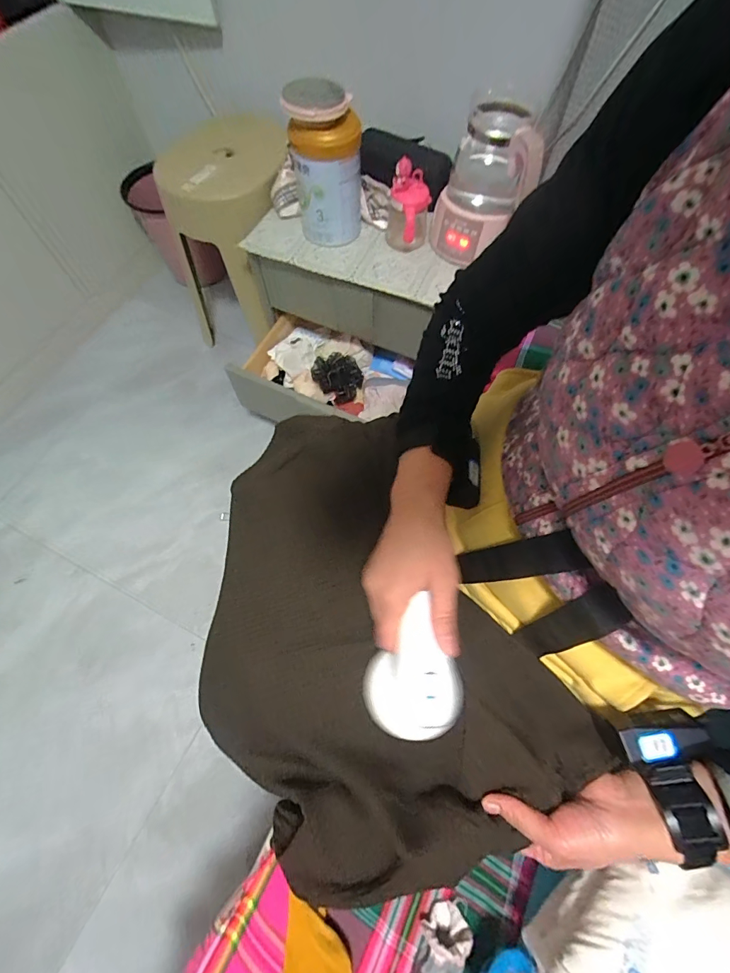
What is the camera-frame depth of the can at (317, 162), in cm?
74.0
